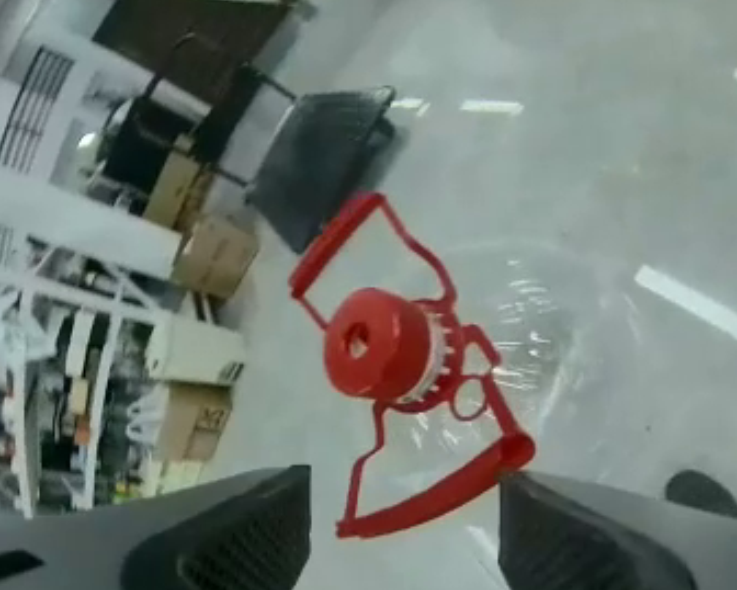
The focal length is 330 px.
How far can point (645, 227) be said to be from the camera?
0.485 metres

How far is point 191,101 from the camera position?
2.969 m

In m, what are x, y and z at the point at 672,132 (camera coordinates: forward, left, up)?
(0.476, -0.598, 0.339)

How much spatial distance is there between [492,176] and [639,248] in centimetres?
41.2

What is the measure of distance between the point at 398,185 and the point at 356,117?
0.275m

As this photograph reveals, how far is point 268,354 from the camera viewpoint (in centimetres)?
137.8

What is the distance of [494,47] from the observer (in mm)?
943

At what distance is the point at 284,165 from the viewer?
139.8cm

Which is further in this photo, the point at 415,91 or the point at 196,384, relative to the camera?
the point at 196,384

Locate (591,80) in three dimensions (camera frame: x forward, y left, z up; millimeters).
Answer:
(645, -539, 549)

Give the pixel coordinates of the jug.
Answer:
(384, 347)

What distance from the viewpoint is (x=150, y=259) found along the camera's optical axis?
176.0cm

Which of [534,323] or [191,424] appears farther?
[191,424]

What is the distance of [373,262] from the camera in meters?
1.033

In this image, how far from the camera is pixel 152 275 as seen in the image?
6.453 feet

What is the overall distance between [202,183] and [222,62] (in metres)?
2.292

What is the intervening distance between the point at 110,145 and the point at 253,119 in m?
2.230
